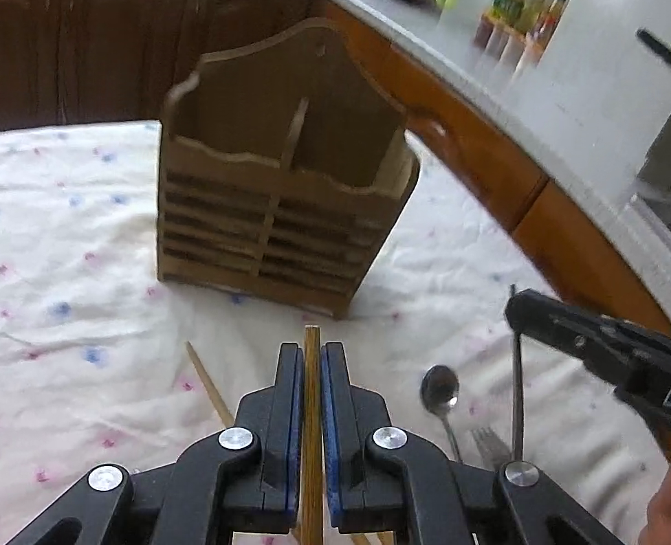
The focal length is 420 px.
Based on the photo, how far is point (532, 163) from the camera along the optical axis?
0.62 m

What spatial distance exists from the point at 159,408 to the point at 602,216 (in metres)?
0.57

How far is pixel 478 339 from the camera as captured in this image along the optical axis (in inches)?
15.39

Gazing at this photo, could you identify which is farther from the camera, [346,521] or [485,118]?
[485,118]

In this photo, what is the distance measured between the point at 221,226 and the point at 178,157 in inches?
2.30

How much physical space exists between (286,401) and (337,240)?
0.671 ft

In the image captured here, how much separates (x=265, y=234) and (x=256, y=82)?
0.337ft

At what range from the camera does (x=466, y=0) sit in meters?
1.15

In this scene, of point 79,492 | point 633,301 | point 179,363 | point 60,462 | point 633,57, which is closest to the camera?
point 79,492

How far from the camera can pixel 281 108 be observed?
27.5 cm

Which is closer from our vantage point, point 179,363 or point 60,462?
point 60,462

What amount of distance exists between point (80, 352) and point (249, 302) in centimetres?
13.5

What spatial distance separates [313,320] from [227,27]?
1073mm

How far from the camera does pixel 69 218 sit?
31.8cm

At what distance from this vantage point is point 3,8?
0.72 meters

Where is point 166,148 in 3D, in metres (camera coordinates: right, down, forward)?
(-0.099, -0.073, 0.233)

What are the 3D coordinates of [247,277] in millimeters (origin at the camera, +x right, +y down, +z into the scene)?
(-65, 4, 315)

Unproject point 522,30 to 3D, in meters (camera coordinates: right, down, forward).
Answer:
(0.600, -0.746, 1.110)

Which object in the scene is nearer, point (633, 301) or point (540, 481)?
point (540, 481)

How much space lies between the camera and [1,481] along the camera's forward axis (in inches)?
6.74

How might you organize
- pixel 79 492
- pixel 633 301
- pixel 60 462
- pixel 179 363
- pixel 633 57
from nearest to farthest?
pixel 79 492
pixel 60 462
pixel 179 363
pixel 633 301
pixel 633 57

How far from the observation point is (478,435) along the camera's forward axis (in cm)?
31.4

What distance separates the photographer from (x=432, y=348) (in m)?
0.36
